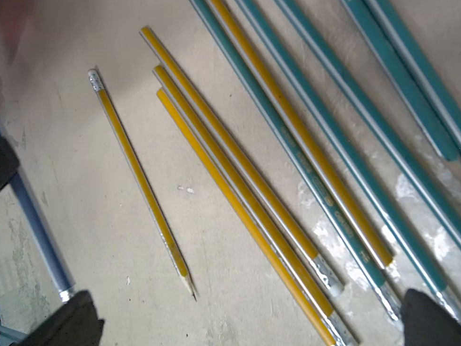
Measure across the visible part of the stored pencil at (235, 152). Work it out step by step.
Actual span: about 18.7 cm
Edge pixels: (143, 27), (339, 293)
Span in pixels = sqrt((339 - 143)^2 + (293 - 27)^2) = 330 px
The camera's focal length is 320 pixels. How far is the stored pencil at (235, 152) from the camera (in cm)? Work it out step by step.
Depth = focal length * actual span / span in pixels = 320 * 18.7 / 330 = 18.1 cm
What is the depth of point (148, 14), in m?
0.214
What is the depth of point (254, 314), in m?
0.198
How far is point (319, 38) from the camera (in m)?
0.142
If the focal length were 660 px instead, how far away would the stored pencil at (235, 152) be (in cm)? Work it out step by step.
Depth = focal length * actual span / span in pixels = 660 * 18.7 / 330 = 37.4 cm
